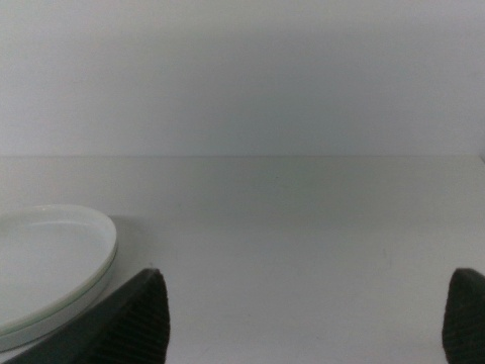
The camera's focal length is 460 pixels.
- fingertip plane to the white bowl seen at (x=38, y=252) (m): 0.296
- sideways move to the white bowl (m; use signs: + is right): -0.245
